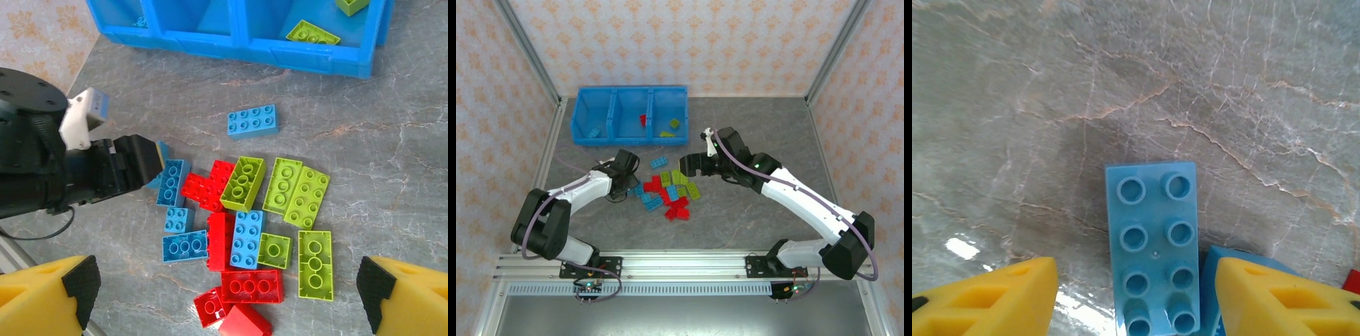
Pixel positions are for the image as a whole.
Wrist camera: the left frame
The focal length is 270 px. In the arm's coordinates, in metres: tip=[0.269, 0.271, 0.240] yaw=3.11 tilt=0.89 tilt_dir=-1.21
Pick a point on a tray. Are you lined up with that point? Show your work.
Tray: at (238, 49)
Spot straight below the gripper: (317, 265)
Error right in the picture ~ -0.062 m
Error up in the picture ~ 0.261 m
Picture right, in the arm's axes = (cos(yaw), sin(yaw)) = (cos(3.11), sin(3.11)) = (-1.000, 0.032)
Picture up, in the arm's axes = (-sin(yaw), cos(yaw)) = (-0.032, -1.000)
Move = error right * picture right + error up * picture up = -0.062 * (-1.000, 0.032) + 0.261 * (-0.032, -1.000) = (0.054, -0.263) m
New position = tip + move = (0.269, 0.271) + (0.054, -0.263) = (0.323, 0.008) m
Distance to move = sqrt(0.054**2 + (-0.263)**2) = 0.268 m
Lined up (within 0.02 m)? 0.268 >= 0.02, so no
